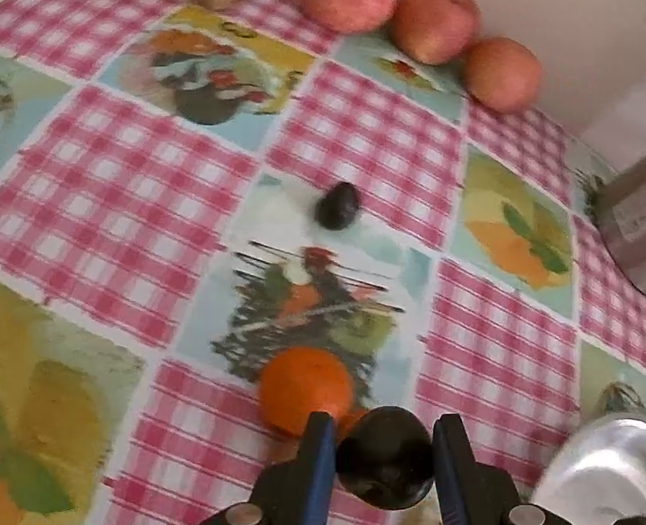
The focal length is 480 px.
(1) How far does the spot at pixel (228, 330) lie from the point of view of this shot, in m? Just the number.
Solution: 0.218
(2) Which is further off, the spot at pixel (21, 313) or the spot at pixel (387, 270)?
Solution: spot at pixel (387, 270)
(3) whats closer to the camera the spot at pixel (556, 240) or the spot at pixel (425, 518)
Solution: spot at pixel (425, 518)
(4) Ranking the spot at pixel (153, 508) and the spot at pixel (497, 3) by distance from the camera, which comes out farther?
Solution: spot at pixel (497, 3)
